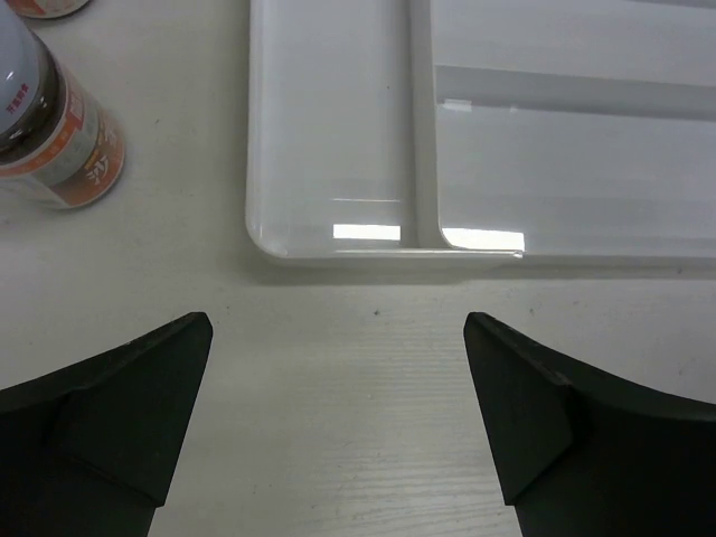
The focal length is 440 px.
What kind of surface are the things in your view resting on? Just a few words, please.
A pale, flat tabletop
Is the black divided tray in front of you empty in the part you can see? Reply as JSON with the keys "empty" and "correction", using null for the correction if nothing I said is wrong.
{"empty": true, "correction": "The divided tray is white, not black."}
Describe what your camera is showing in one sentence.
Two dark gripper fingers reach in from the bottom corners over a pale surface, with an empty white compartmented tray at the upper right and a small bottle with an orange and white label at the upper left, next to part of another object at the top edge.
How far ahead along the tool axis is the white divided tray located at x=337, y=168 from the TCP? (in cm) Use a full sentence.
The along-axis distance from the fingertips to the white divided tray located at x=337, y=168 works out to 12.4 centimetres.
